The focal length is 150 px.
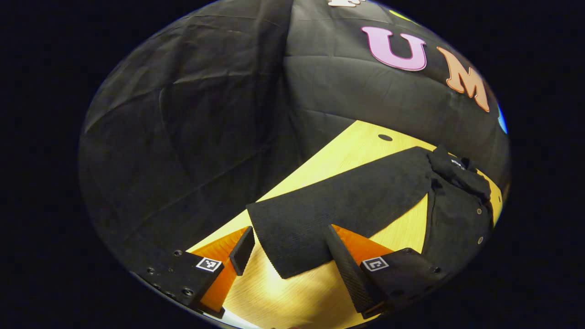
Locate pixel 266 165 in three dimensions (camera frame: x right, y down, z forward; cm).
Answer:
(-11.5, -0.4, 62.3)

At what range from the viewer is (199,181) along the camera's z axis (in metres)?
0.369

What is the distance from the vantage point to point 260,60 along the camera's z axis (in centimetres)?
42.4

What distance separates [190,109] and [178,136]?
8.8cm

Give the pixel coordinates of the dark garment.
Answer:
(452, 214)

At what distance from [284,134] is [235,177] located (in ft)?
1.113

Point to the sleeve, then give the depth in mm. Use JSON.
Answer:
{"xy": [329, 214], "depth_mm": 165}

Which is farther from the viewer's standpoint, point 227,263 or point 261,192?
point 261,192

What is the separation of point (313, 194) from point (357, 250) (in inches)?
4.67

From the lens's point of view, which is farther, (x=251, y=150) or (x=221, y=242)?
(x=251, y=150)

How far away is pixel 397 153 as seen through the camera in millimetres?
293

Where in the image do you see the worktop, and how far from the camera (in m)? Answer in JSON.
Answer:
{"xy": [356, 146], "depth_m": 0.326}

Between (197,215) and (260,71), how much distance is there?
25.34 inches

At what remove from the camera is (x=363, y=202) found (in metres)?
0.179

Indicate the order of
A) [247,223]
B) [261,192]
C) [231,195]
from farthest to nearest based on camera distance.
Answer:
[261,192] > [231,195] > [247,223]

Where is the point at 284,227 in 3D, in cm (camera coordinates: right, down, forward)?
(-1.0, 7.9, 15.2)

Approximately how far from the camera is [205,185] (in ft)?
1.281

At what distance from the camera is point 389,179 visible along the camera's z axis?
21.5cm

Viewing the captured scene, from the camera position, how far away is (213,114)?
360mm

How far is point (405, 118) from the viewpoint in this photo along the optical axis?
1.448ft
